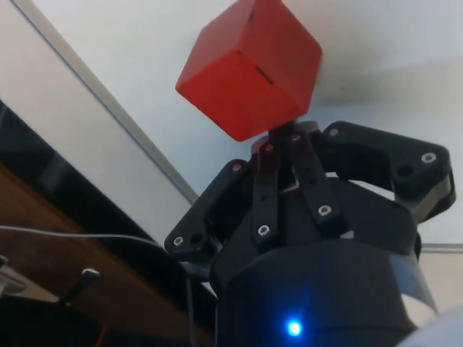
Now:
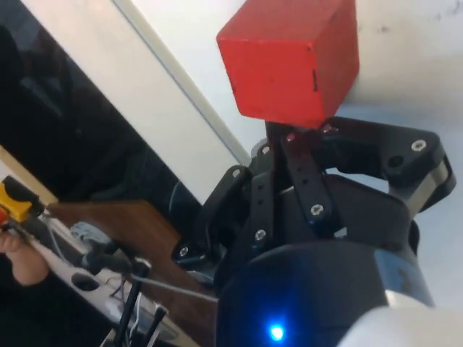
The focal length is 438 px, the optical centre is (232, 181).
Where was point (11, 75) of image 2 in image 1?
out of view
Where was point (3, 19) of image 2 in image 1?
out of view
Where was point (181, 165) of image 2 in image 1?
out of view
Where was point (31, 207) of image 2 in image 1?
out of view
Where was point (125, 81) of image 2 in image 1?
out of view
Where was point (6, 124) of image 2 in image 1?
out of view
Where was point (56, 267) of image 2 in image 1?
out of view
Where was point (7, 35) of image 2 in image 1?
out of view
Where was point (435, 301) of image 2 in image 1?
hidden
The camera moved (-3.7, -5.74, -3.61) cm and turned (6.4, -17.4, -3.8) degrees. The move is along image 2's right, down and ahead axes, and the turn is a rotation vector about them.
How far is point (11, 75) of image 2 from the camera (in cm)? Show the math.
In image 1: out of view, so can't triangulate
Estimated depth ~ 152.9 cm
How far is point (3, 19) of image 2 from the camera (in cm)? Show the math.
In image 1: out of view, so can't triangulate
Estimated depth ~ 152.8 cm
